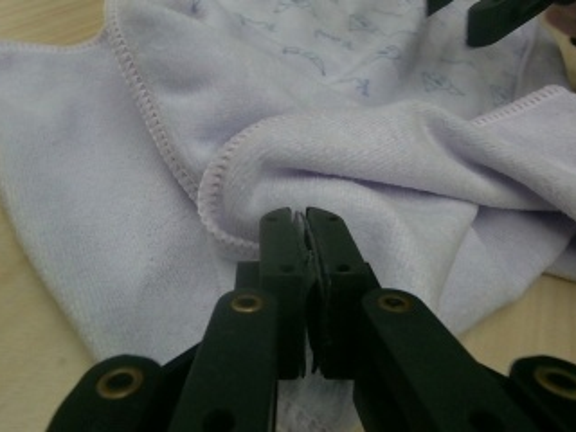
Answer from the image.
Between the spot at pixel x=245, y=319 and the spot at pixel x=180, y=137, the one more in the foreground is the spot at pixel x=245, y=319.
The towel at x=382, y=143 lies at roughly 14.7 cm from the camera.
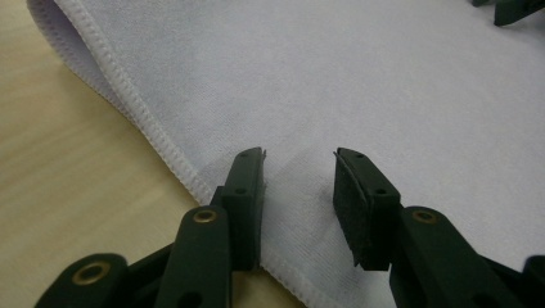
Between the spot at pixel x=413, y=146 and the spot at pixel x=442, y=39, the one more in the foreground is the spot at pixel x=413, y=146.
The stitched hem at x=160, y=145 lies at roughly 9.7 cm from the camera.
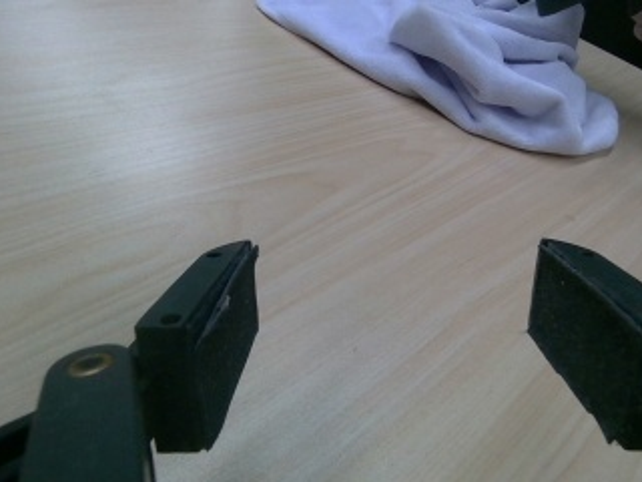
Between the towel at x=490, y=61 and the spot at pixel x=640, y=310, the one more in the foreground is the spot at pixel x=640, y=310.
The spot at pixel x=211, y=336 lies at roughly 7.4 cm from the camera.
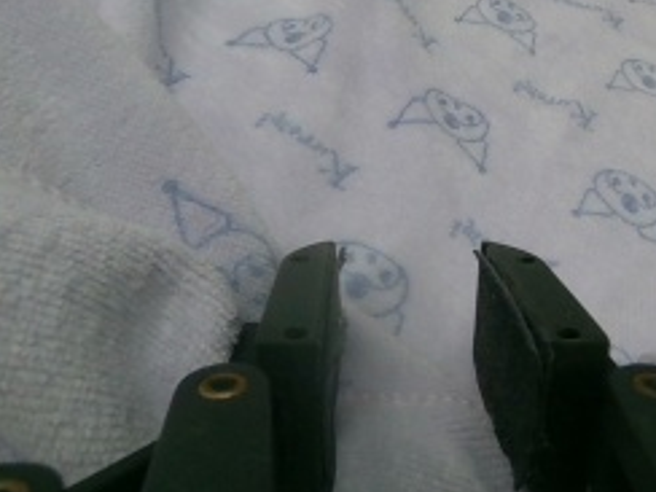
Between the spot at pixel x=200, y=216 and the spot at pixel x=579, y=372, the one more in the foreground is the spot at pixel x=579, y=372.
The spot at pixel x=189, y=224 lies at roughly 12.6 cm from the camera.
